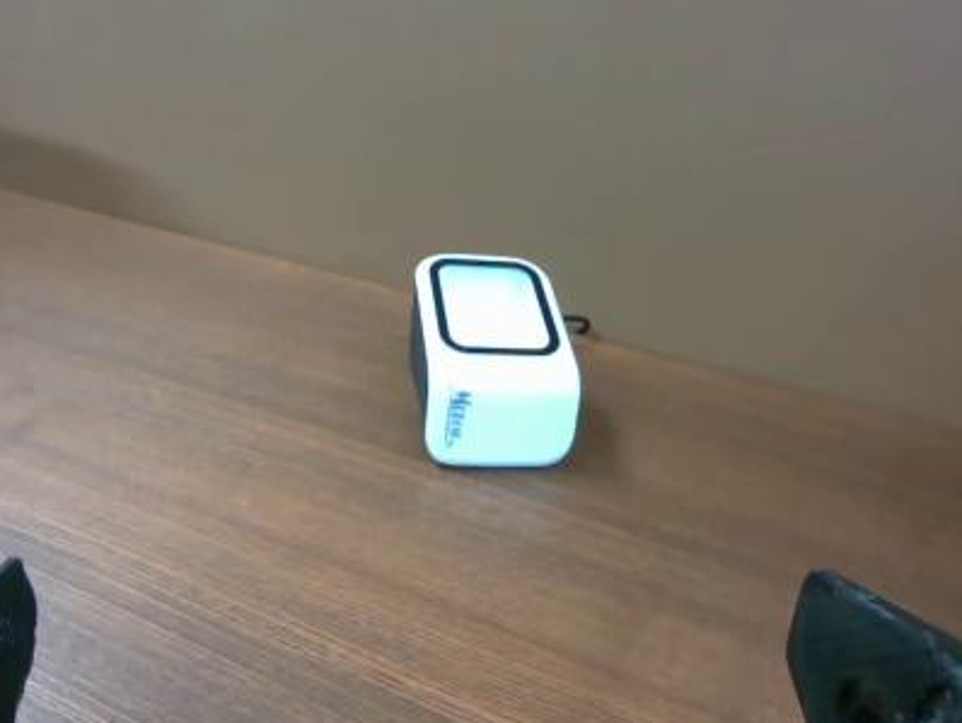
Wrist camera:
Horizontal alignment with the white box-shaped barcode scanner requires moving which way, left or right?
a. right
b. left
a. right
Forward distance along the approach axis, fingertips to the white box-shaped barcode scanner?
a. 101 millimetres
b. 56 millimetres
c. 327 millimetres
d. 181 millimetres
c. 327 millimetres
